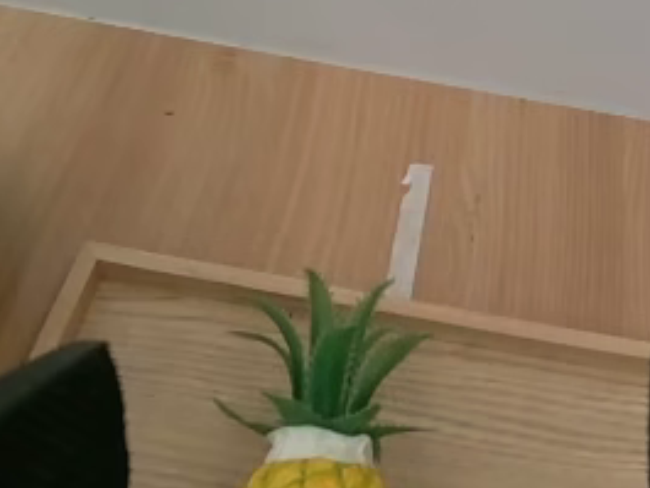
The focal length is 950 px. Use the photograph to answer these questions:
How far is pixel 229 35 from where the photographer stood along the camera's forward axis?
51.0cm

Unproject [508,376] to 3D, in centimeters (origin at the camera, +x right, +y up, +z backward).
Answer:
(7.7, -5.5, -39.8)

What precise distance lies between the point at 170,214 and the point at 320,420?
158mm

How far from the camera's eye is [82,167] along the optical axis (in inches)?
18.40

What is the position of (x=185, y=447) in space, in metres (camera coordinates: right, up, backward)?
(-0.050, -0.075, -0.383)

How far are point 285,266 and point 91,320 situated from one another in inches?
3.25

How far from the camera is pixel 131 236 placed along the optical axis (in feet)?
1.46

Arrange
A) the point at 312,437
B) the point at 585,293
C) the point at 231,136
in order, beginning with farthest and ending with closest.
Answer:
the point at 231,136 > the point at 585,293 > the point at 312,437

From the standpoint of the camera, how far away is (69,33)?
1.697 ft

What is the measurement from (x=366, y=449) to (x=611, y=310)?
5.97 inches

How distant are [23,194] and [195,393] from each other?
0.13 metres

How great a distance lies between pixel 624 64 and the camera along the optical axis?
0.47 m

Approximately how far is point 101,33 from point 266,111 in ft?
0.33

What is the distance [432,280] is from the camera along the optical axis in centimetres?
43.5

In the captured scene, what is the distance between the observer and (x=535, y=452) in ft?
1.25

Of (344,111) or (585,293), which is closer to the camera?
(585,293)

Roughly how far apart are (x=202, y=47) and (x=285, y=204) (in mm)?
113

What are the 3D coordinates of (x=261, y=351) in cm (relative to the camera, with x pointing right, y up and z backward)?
(-2.4, -4.3, -40.5)

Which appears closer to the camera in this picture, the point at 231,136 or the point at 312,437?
the point at 312,437

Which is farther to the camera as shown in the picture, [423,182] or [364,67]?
[364,67]

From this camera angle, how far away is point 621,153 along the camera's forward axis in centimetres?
47.9

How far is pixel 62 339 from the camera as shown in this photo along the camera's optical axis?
393 millimetres

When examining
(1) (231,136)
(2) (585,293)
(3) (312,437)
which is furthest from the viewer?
(1) (231,136)
